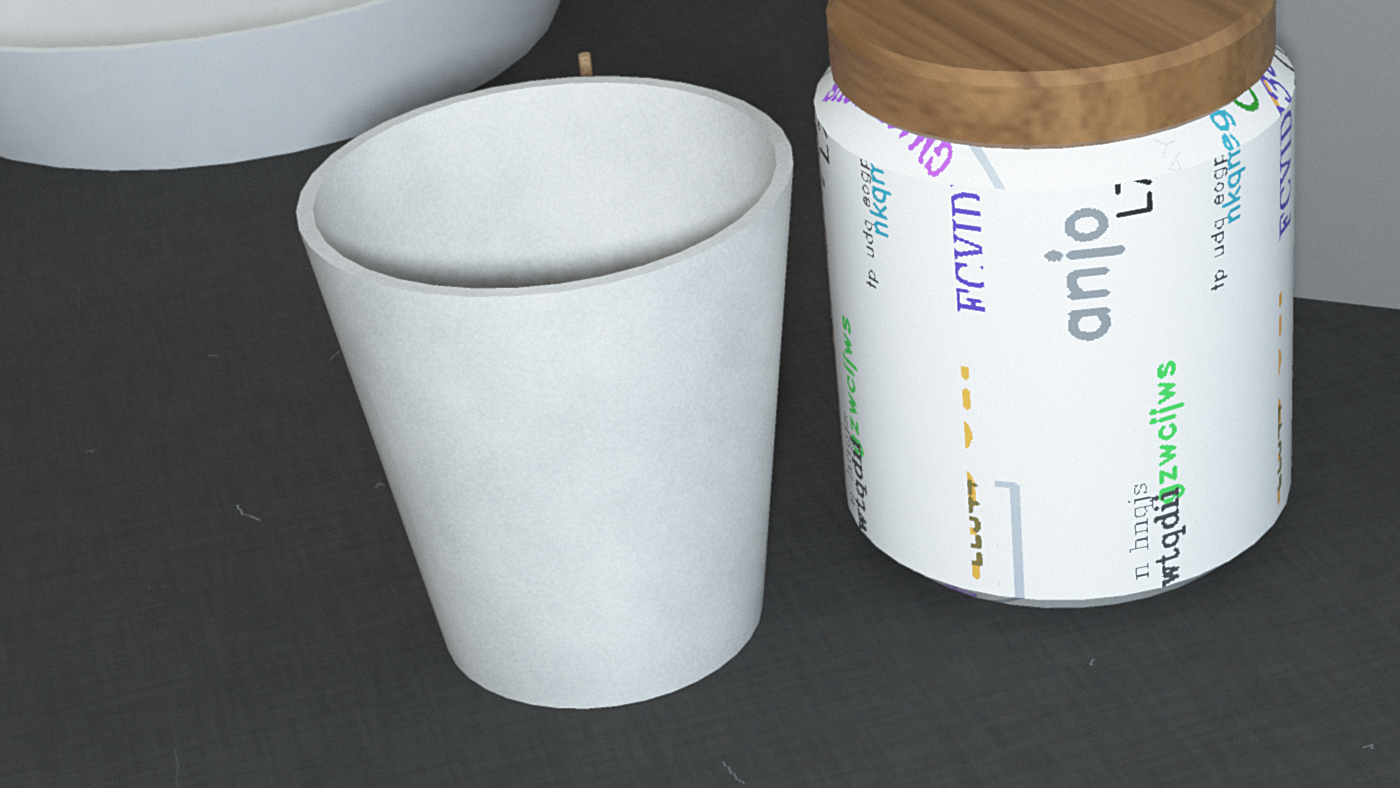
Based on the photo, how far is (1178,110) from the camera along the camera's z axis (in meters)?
0.490

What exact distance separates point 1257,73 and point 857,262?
0.263ft

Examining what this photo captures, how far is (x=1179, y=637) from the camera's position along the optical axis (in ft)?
1.732

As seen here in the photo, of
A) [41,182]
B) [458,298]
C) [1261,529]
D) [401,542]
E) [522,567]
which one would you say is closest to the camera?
[458,298]

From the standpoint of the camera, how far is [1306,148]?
2.027 feet

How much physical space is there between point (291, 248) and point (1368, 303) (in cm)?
26.6

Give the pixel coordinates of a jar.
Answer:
(1060,287)

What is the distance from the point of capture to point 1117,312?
50.1 cm

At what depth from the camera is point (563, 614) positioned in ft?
1.679

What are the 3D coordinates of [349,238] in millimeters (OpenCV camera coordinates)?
(-65, -29, 523)

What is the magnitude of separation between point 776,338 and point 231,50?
0.260 meters

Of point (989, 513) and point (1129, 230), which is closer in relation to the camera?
point (1129, 230)

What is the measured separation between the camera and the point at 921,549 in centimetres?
54.1

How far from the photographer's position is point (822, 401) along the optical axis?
0.617m

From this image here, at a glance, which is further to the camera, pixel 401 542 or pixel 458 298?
pixel 401 542

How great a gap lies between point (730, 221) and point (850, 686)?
0.091 metres

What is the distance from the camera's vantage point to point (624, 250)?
55.3 cm

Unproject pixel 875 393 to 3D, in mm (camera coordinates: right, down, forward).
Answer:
(33, 0, 533)
